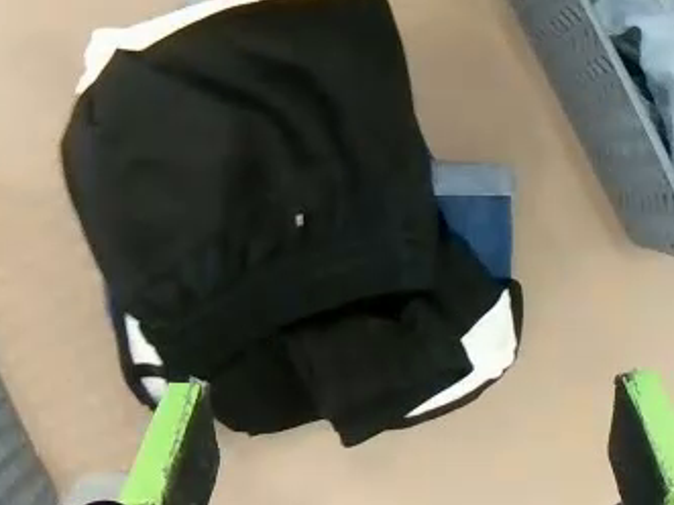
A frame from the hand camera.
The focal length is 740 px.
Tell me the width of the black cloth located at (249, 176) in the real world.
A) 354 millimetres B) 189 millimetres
B) 189 millimetres
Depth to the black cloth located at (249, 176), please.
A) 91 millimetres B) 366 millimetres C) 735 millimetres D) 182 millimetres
B) 366 millimetres
